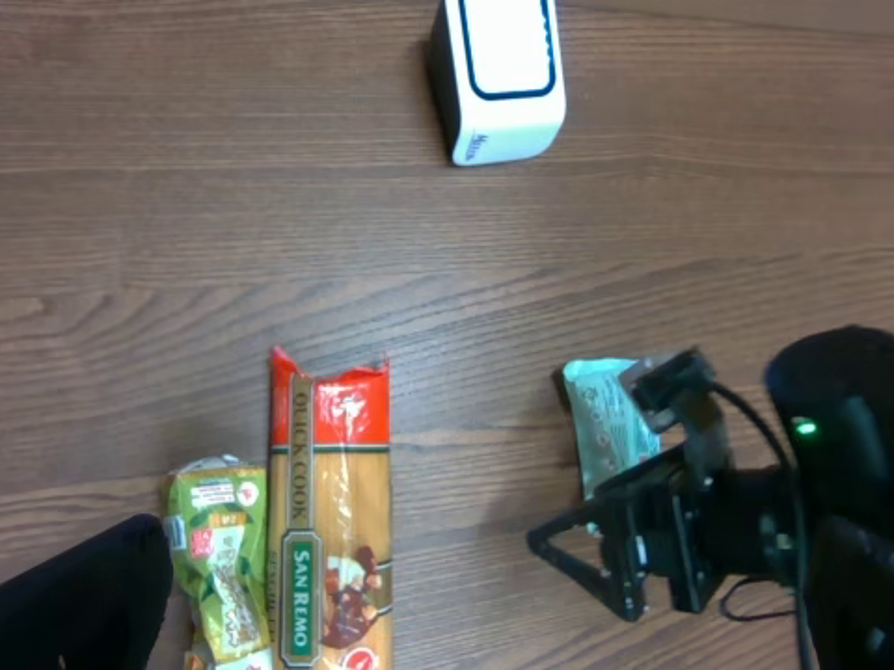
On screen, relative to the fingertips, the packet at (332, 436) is higher.
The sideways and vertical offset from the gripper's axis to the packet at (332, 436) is 93 mm left and 155 mm down.
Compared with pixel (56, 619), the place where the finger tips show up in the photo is higher.
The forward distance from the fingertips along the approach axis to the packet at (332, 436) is 248 mm.
